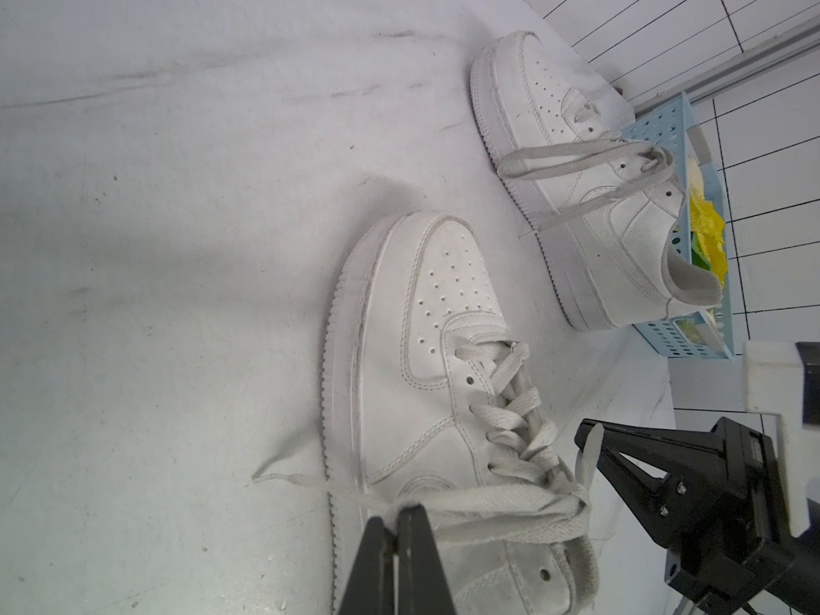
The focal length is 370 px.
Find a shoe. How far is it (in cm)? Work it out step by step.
Pixel: (595, 188)
Endpoints: (522, 31), (659, 319)
Size in the image = √((659 − 522)² + (319 − 31)²) = 319 px
Real size ≈ 25.3 cm
Distance from the camera = focal length × real size / size in the image = 370 × 25.3 / 319 = 29.3 cm
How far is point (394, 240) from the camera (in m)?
0.20
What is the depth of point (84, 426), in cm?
14.0
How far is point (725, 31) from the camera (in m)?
0.48
